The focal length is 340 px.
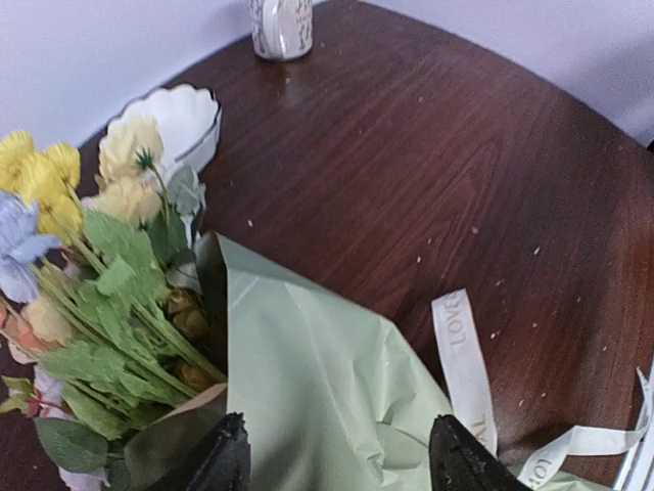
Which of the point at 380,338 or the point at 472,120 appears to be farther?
the point at 472,120

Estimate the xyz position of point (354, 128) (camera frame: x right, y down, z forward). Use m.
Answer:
(0.021, -0.141, 0.362)

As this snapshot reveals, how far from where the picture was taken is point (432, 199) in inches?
12.51

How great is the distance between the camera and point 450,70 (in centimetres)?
43.6

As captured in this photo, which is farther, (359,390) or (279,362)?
(359,390)

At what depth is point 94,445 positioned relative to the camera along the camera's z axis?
6.17 inches

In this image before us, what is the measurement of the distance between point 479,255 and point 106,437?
1.062ft

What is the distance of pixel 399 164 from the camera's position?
13.34 inches

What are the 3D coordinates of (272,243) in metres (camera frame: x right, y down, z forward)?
(-0.054, -0.011, 0.291)

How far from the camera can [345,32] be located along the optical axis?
1.579 ft

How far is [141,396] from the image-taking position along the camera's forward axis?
0.548ft

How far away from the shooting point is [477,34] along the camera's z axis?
1.600 ft

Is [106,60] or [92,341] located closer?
[92,341]

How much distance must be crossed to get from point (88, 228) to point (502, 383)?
309 mm

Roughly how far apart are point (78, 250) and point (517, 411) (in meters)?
0.35

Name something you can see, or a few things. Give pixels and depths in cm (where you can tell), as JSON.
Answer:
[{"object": "flowers", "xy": [112, 256]}, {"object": "paper", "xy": [317, 378], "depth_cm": 15.2}]

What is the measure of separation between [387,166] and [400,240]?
0.287 ft

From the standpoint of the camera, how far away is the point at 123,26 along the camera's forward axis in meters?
0.32
